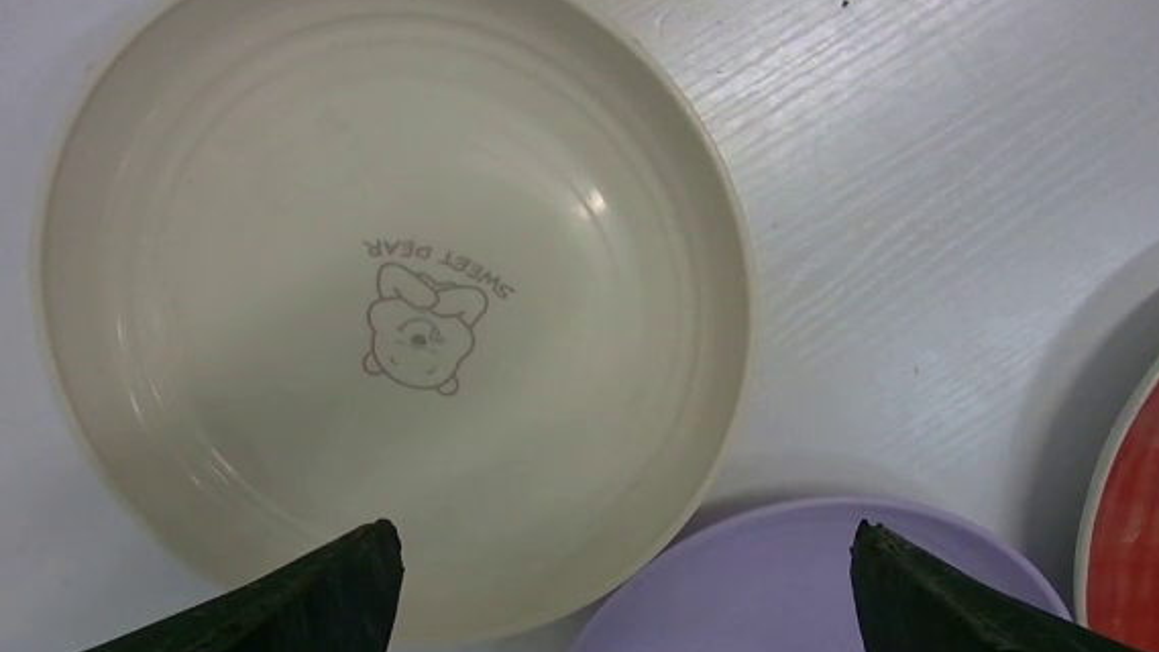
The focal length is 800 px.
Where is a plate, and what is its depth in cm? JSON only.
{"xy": [396, 255], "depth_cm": 23.9}
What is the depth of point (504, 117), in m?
0.23
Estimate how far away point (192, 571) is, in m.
0.26
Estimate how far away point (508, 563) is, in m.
0.27
